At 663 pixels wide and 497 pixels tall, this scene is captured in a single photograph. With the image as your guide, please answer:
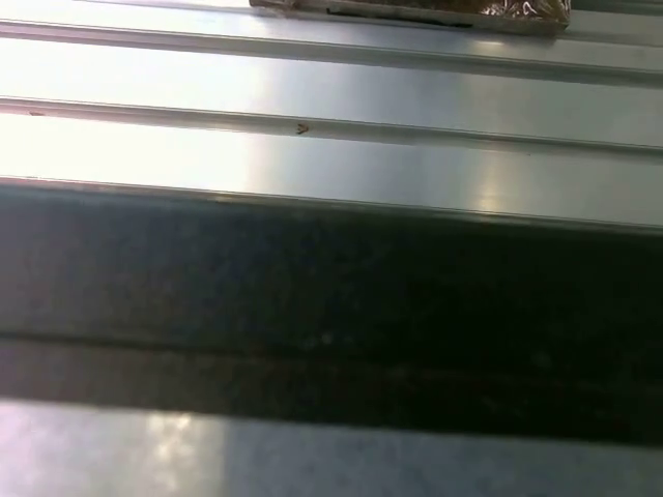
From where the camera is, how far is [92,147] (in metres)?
0.198

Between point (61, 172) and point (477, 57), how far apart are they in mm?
211

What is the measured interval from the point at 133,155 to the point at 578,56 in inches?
8.96

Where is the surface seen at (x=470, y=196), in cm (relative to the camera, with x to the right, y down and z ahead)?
(6.8, -2.7, 19.5)

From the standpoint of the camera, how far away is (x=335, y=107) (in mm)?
204

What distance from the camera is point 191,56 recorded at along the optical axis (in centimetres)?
20.4

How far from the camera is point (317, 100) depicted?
0.670 feet

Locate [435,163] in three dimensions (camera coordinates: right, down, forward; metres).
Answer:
(0.052, -0.044, 0.200)

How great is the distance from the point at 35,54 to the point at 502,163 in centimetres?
23.8

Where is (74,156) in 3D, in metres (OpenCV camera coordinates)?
(-0.123, -0.047, 0.197)

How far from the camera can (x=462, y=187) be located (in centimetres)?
19.7

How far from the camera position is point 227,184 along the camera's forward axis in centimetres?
19.6

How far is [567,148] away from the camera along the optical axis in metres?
0.203

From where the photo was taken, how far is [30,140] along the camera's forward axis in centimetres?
19.7

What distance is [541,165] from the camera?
0.199 m

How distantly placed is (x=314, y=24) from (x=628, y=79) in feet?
0.534

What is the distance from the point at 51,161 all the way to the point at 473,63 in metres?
0.215

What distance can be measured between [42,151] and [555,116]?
253 millimetres
